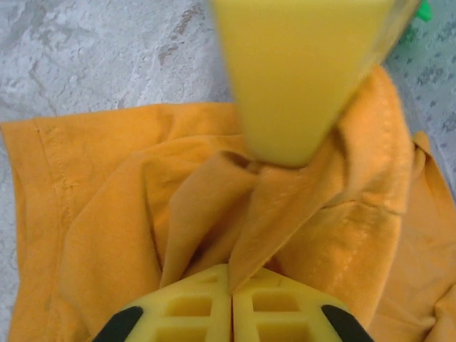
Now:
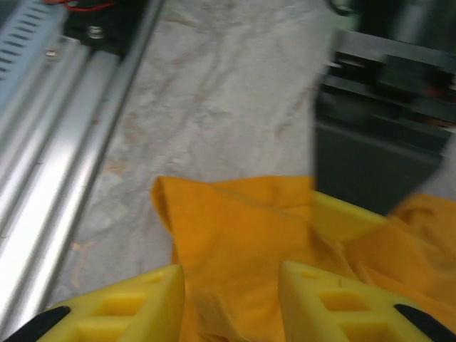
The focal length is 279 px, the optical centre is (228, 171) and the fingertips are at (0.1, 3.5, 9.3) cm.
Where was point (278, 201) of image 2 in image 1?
[173, 131]
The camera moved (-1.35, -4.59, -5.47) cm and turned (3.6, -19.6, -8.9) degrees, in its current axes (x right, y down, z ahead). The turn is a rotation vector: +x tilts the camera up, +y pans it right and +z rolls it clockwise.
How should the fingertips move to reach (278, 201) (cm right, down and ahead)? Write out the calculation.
Same point in image 1: (173, 131)
Lens distortion: small
Without the rotation = (173, 131) rotated by (-3.6, 19.6, 8.9) degrees = (275, 149)
Disparity in y = 149 - 201 = -52 px
Pixels from centre = 149 - 171 = -22 px
Depth = (focal length × move down - pixels from centre × move ahead) / disparity = (279 × (-4.59) - (-22) × (-5.47)) / (-52) = (-1280.61 - 120.34) / (-52) = -1400.95 / (-52) = 26.9 cm
Right of the camera = (x - centre x) × depth / focal length = (278 - 228) × 26.9 / 279 = 4.8 cm
Down from the camera = (y - centre y) × depth / focal length = (201 - 171) × 26.9 / 279 = 2.9 cm
Offset = (right, down, depth) - fingertips = (4.8, 2.9, 26.9) - (0.1, 3.5, 9.3) = (4.7, -0.6, 17.6) cm
Between the fingers? no
